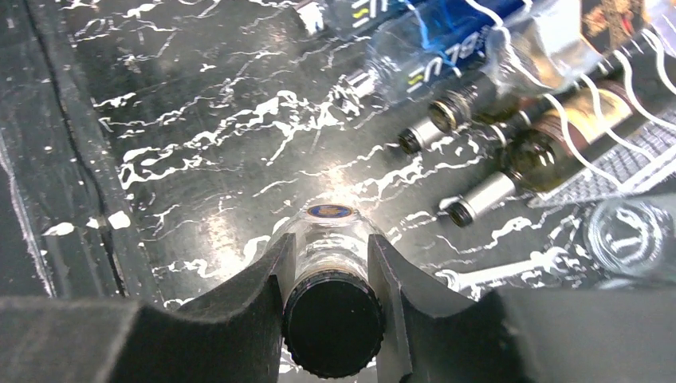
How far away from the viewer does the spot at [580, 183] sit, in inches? 13.7 inches
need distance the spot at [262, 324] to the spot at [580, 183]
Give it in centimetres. 37.9 centimetres
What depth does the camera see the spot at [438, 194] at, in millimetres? 410 millimetres
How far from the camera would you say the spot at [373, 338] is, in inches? 3.7 inches
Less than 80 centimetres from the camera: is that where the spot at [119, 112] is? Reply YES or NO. YES
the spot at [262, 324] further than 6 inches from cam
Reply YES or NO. NO
